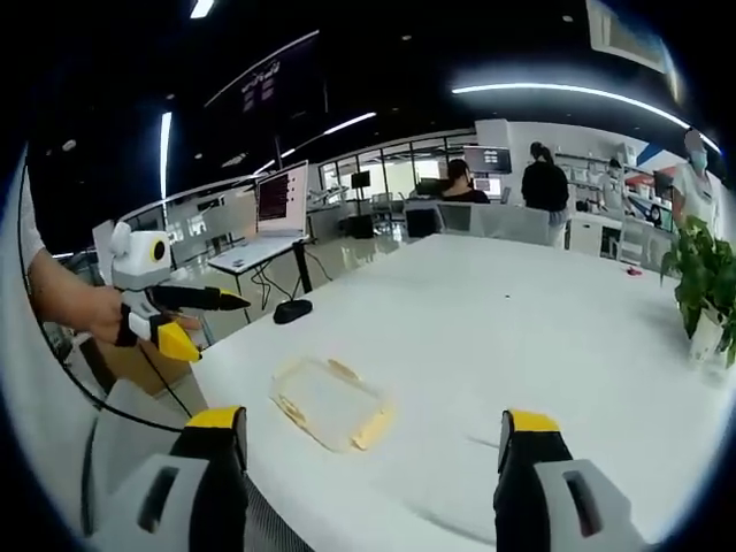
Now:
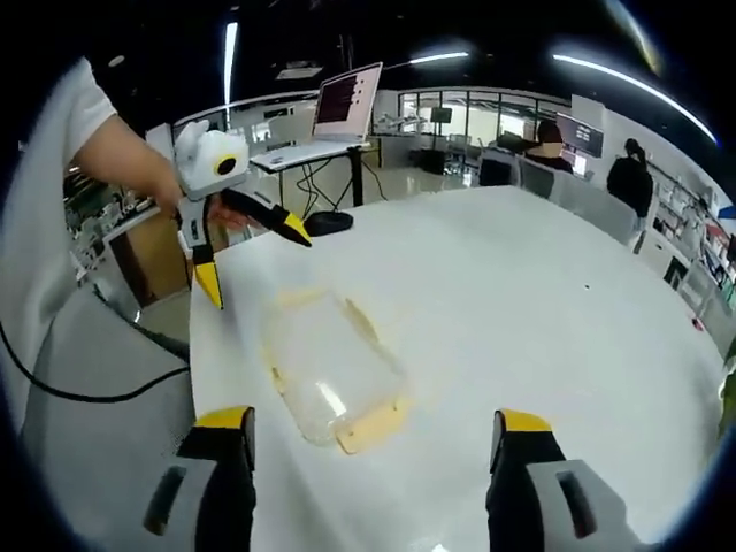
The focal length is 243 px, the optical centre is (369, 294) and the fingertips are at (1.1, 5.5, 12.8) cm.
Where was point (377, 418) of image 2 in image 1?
[375, 422]
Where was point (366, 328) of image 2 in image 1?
[347, 374]
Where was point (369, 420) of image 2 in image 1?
[371, 424]
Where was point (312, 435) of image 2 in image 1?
[335, 447]
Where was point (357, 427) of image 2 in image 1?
[363, 431]
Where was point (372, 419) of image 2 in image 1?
[372, 423]
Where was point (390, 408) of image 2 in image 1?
[379, 414]
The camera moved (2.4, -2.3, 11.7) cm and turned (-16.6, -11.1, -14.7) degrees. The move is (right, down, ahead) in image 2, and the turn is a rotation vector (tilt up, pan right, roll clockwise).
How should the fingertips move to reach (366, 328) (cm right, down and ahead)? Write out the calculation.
Match in image 1: (347, 374)
Lens distortion: too large to triangulate
Depth ≈ 24.1 cm
Right of the camera = (x - centre x) * depth / focal length = (366 - 369) * 24.1 / 243 = -0.3 cm
Down from the camera = (y - centre y) * depth / focal length = (328 - 294) * 24.1 / 243 = 3.4 cm
From the fingertips = (right, down, depth) - fingertips = (-0.3, 3.4, 24.1) - (1.1, 5.5, 12.8) = (-1.4, -2.1, 11.3) cm
Between the fingers? no
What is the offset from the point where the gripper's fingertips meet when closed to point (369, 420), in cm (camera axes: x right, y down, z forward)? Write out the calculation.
Match in image 1: (371, 424)
Lens distortion: too large to triangulate
Depth ≈ 17.7 cm
Right of the camera ≈ 0.1 cm
Down from the camera ≈ 10.1 cm
From the fingertips = (right, down, depth) - fingertips = (0.1, 10.1, 17.7) - (1.1, 5.5, 12.8) = (-1.0, 4.6, 4.9) cm
Between the fingers? no
